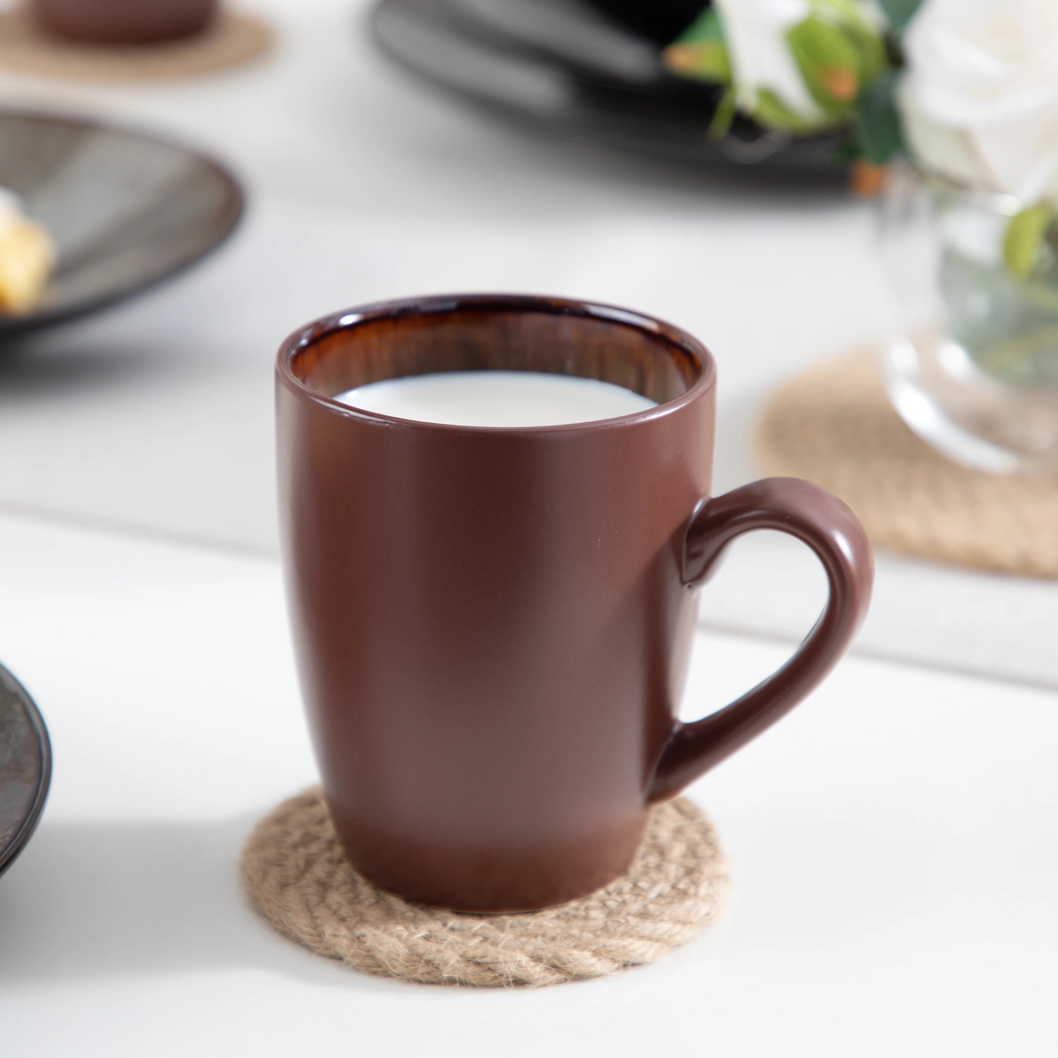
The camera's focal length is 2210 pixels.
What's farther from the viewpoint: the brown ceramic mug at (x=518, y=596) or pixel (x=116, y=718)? pixel (x=116, y=718)
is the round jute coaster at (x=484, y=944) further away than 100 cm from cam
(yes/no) no
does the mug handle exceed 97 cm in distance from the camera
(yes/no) no
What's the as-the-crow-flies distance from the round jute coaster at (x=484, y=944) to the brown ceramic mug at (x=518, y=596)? around 7.3 cm
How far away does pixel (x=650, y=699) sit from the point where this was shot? around 43.9 cm
